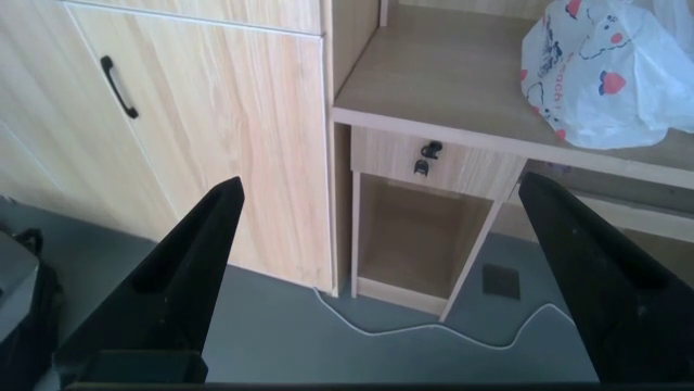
Guess how far the point at (x=27, y=46) is from the lens. (Unit: centimeters)
~65.7cm
Give me the depth of the point at (x=371, y=310). (Unit: centimeters)
~104.4cm
distance from camera to the point at (x=641, y=146) in centimeters?
~50.0cm
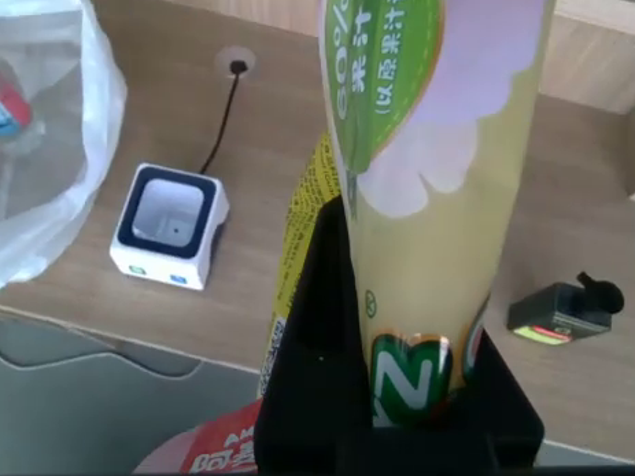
Guess how far the point at (x=91, y=220) is from the lens. (Unit: centimeters)
~51.7cm
Give me the depth of the point at (x=122, y=309). (Unit: centimeters)
~48.7cm
distance from camera to the point at (x=290, y=65) in centimeters?
~61.4cm
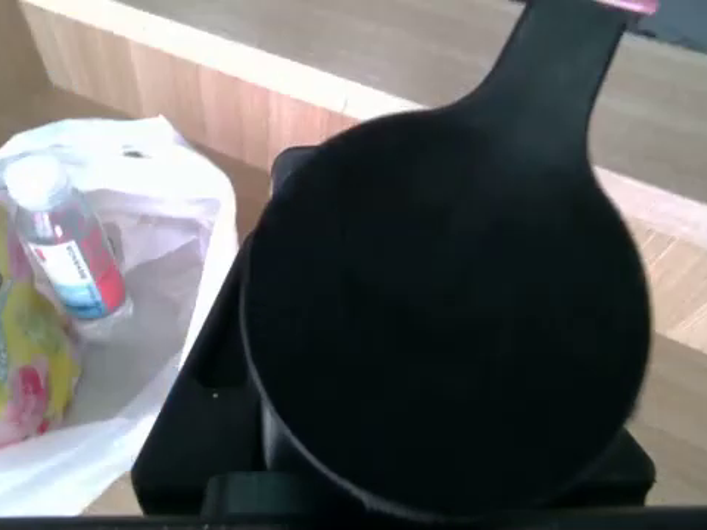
Guess how far the point at (x=647, y=215) is from the lens. (Unit: centimeters)
~26.8cm
Give me the depth of the point at (x=44, y=190). (Unit: centimeters)
~31.8cm
distance from camera to the point at (x=80, y=199) in centimeters?
~34.8cm
